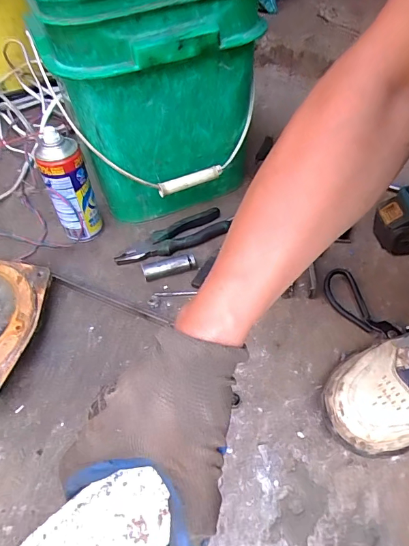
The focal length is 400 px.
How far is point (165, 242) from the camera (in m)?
0.638
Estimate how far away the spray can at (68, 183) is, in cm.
62.1
